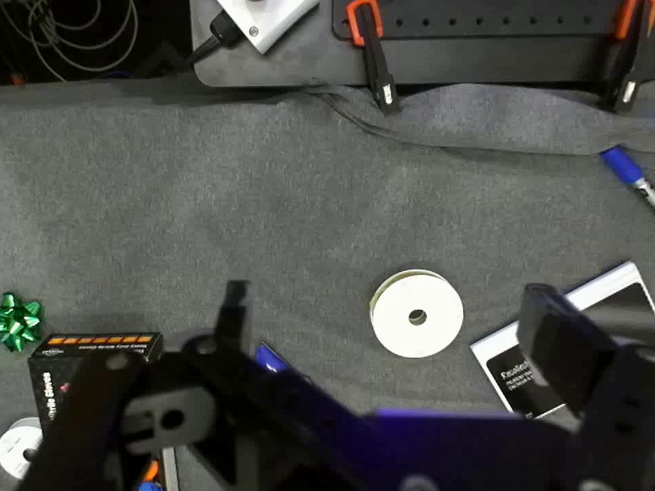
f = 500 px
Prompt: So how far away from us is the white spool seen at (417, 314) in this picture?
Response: 57.3 centimetres

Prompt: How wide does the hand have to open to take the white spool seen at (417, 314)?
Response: 10.0 centimetres

